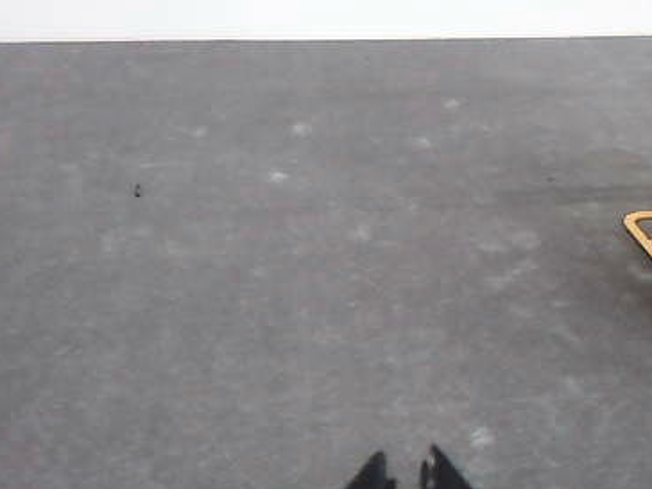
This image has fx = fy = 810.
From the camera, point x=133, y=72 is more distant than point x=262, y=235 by 218 mm.
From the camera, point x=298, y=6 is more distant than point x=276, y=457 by 409 mm.
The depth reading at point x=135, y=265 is 393 mm.
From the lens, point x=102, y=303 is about 366 mm away.
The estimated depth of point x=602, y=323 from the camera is 345 mm.
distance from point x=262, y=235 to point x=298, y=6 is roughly 336 mm
